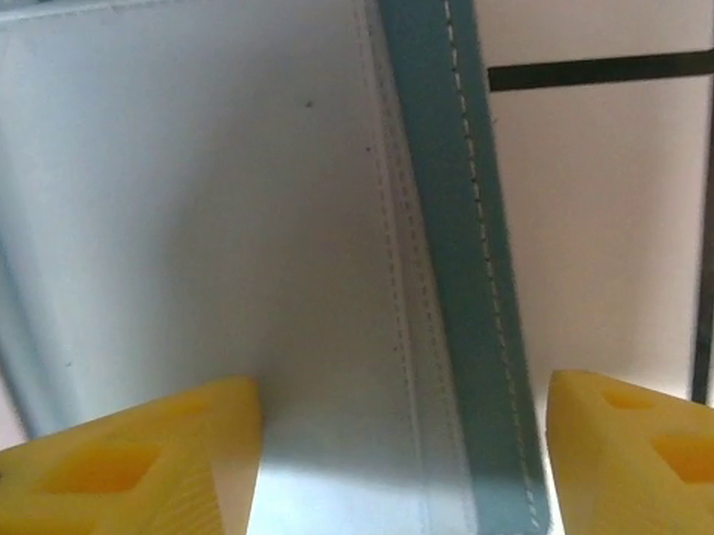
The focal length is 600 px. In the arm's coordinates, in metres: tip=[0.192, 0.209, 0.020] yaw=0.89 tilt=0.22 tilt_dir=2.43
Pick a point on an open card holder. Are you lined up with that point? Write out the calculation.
Open card holder: pixel (210, 196)
Going straight down, the gripper lands at: (401, 377)
Gap right in the image ~ -0.029 m
Gap up in the image ~ 0.032 m
Image right, in the arm's axes = (cos(yaw), sin(yaw)) = (cos(0.89), sin(0.89)) = (0.629, 0.777)
Image up, in the arm's axes = (-sin(yaw), cos(yaw)) = (-0.777, 0.629)
Move = gap right * image right + gap up * image up = -0.029 * (0.629, 0.777) + 0.032 * (-0.777, 0.629) = (-0.043, -0.002) m
Target = tip + move = (0.192, 0.209) + (-0.043, -0.002) = (0.149, 0.207) m
Distance to move = sqrt((-0.043)**2 + (-0.002)**2) = 0.043 m
Lined up (within 0.02 m)? 0.043 >= 0.02, so no
